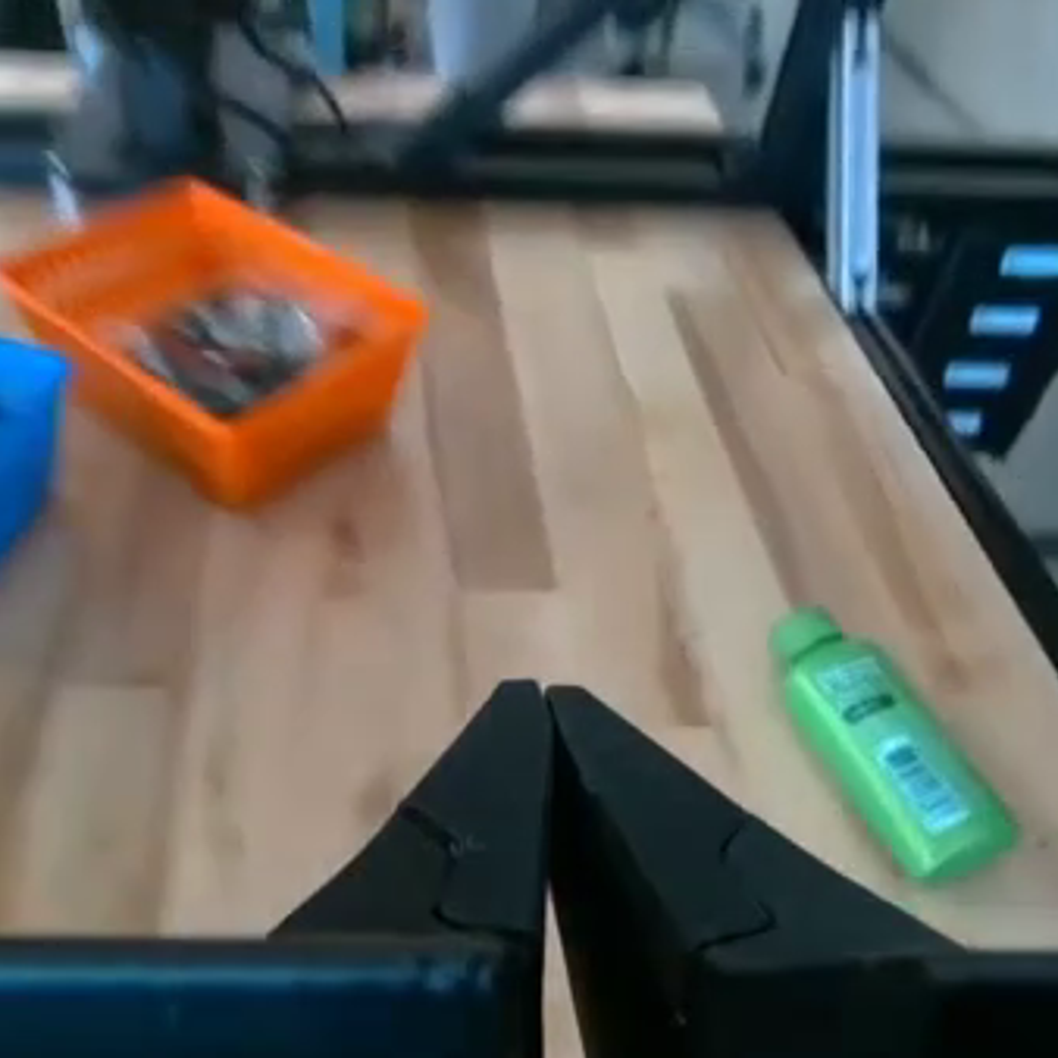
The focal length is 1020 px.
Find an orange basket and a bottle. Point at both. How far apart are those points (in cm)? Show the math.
Orange basket: pixel (211, 330), depth ~ 42.0 cm
Bottle: pixel (887, 743), depth ~ 31.0 cm
Gap across the image ~ 27.8 cm
Depth gap = 42.0 - 31.0 = 11.0 cm
Distance = sqrt(gap across the image**2 + depth gap**2) = sqrt(27.8**2 + 11.0**2) = 29.9 cm
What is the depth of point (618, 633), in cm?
36.3
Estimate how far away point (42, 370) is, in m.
0.36
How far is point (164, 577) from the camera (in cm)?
36.7
